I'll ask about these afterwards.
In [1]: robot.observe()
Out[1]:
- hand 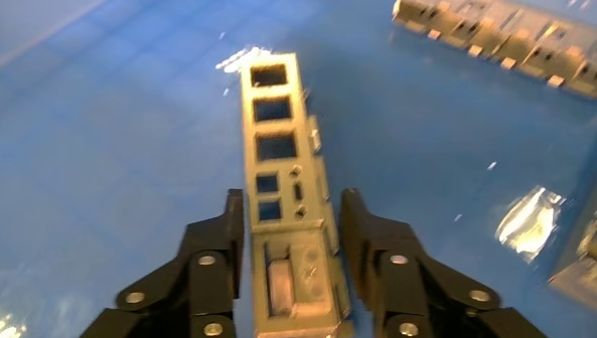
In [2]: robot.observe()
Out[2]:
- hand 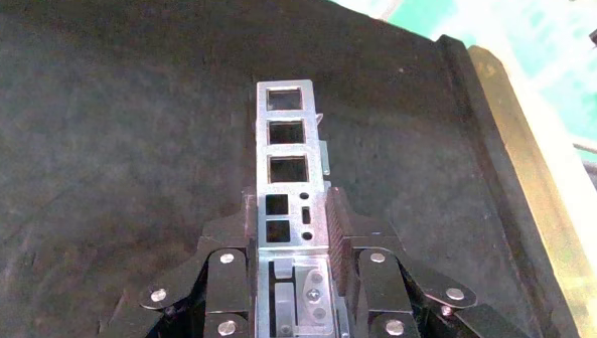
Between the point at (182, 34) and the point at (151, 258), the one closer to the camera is the point at (151, 258).
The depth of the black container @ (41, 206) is 0.147 metres.
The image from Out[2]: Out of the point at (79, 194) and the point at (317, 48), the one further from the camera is the point at (317, 48).
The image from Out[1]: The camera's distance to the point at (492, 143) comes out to 0.210 metres.
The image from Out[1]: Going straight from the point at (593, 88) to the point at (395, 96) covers 0.092 metres.
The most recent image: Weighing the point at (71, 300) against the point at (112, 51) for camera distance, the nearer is the point at (71, 300).
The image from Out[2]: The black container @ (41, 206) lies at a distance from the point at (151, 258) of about 0.042 metres.
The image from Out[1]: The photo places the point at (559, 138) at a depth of 0.211 metres.
